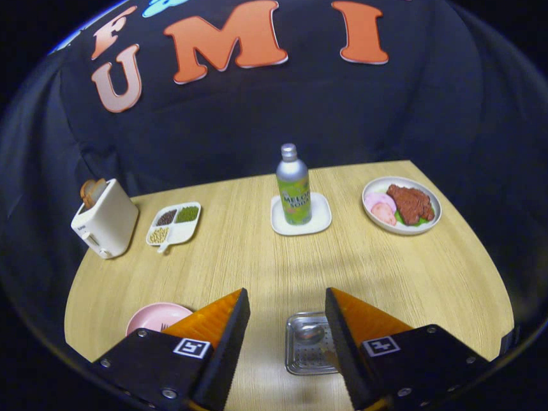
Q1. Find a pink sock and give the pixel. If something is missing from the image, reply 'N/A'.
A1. N/A

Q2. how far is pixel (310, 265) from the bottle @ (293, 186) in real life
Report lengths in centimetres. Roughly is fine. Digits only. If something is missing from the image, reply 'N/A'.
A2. 17

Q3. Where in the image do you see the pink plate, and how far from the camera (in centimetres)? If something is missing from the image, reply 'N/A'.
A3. (150, 318), 30 cm

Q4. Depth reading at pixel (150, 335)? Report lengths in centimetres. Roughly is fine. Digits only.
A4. 6

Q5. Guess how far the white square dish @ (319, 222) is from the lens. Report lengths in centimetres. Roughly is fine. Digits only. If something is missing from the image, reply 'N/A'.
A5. 46

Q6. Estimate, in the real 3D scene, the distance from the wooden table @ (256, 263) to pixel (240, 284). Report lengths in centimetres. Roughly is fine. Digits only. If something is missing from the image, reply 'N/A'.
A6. 6

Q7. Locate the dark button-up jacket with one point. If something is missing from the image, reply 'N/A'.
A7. N/A

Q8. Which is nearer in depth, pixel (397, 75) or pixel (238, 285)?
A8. pixel (238, 285)

